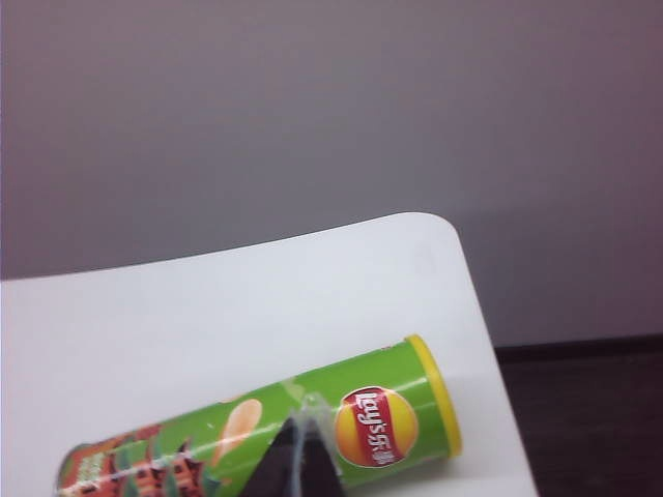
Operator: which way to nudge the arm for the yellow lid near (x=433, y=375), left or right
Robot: right
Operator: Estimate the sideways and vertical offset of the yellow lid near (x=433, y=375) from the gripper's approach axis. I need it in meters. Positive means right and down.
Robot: [0.058, 0.109]
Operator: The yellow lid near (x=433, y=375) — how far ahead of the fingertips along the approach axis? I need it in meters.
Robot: 0.119
